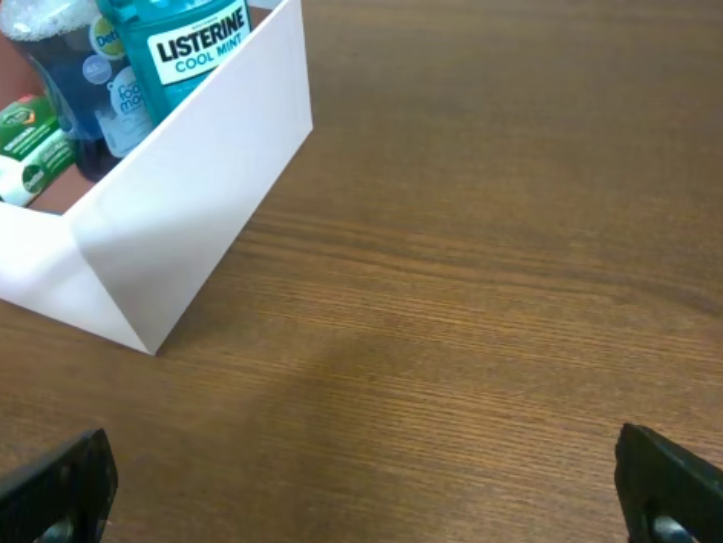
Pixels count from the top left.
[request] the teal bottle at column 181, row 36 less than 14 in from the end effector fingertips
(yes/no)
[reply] yes
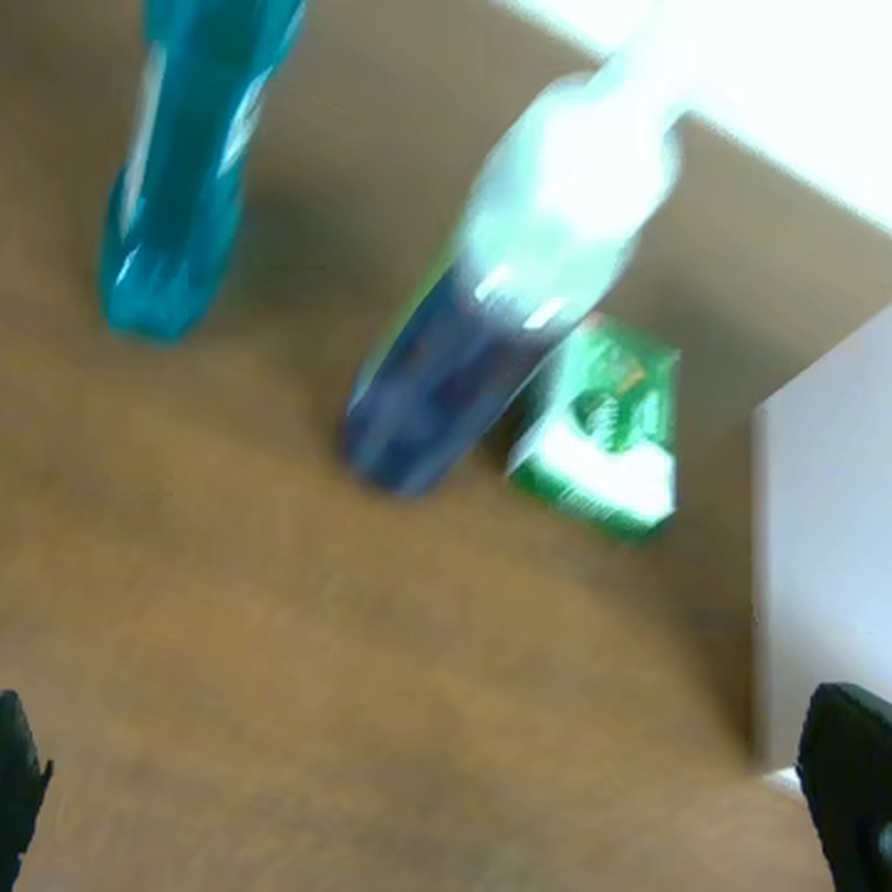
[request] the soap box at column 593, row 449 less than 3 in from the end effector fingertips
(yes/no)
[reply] no
